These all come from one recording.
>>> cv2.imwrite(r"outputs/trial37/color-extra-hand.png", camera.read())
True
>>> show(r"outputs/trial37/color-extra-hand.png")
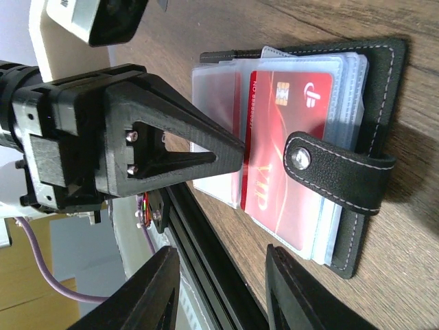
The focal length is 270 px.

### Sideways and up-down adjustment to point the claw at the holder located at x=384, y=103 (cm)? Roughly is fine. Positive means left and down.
[-6, -5]

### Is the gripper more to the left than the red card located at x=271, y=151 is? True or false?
true

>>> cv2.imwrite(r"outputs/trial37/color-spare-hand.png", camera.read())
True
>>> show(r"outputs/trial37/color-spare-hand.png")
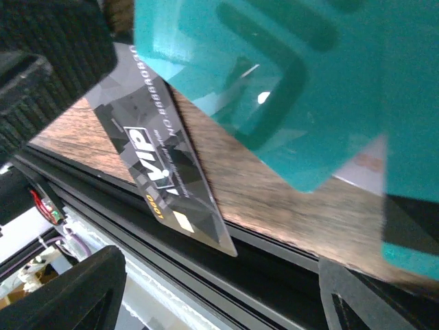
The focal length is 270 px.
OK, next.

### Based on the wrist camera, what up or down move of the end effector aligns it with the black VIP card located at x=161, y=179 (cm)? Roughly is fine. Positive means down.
-2

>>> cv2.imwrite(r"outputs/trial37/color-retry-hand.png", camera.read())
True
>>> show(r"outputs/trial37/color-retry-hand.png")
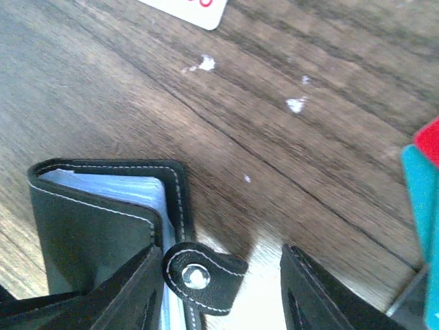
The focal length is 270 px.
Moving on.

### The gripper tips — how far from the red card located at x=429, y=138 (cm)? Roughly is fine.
7

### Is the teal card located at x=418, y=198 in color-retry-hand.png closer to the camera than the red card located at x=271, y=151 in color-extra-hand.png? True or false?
true

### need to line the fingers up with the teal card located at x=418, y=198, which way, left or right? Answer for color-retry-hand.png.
right

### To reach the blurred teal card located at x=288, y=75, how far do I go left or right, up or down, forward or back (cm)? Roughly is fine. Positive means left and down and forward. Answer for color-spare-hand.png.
[-1, -7, -2]

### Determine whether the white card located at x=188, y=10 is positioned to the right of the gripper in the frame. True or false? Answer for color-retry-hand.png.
false

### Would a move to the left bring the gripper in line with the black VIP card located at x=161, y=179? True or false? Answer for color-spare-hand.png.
true

